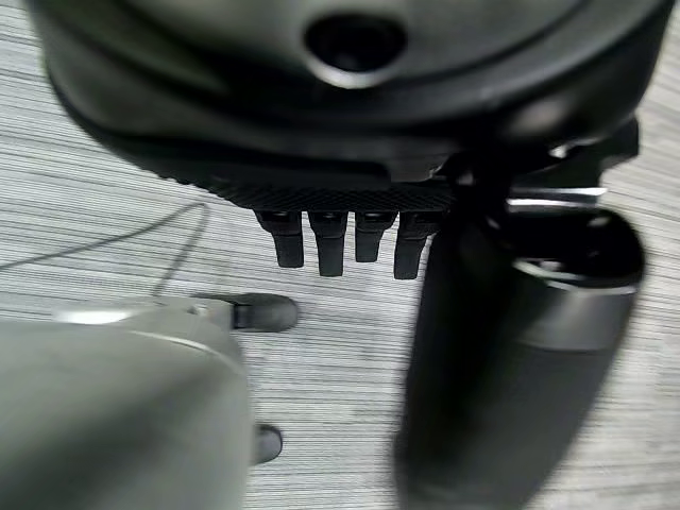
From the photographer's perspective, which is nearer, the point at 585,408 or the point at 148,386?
the point at 585,408

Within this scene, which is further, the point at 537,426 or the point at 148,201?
the point at 148,201

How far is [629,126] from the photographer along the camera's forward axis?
2.56 inches

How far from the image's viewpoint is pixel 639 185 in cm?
73.7

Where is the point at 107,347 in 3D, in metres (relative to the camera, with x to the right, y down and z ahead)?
(-0.147, 0.048, 0.192)

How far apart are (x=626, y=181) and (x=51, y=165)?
1.106 m

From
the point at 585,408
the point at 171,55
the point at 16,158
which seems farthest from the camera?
the point at 16,158

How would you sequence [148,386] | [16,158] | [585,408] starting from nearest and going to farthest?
1. [585,408]
2. [148,386]
3. [16,158]

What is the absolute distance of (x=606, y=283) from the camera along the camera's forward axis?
0.058 meters

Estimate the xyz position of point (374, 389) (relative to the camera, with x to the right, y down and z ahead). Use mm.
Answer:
(37, 239, 630)

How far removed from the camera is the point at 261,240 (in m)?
0.572

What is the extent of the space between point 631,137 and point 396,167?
0.179ft

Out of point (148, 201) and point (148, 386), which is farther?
point (148, 201)

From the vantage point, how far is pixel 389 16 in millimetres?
42

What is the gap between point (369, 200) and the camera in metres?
0.076

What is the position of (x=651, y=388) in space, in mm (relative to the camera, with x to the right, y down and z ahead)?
(764, 312, 824)

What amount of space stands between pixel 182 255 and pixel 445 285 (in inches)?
22.34

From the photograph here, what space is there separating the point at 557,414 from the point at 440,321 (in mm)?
34

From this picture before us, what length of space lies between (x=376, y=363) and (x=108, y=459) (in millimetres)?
524

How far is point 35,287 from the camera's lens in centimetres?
51.3

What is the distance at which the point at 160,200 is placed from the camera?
1.752 feet

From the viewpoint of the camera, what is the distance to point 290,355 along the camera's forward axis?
58.8cm

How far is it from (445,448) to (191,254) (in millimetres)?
558
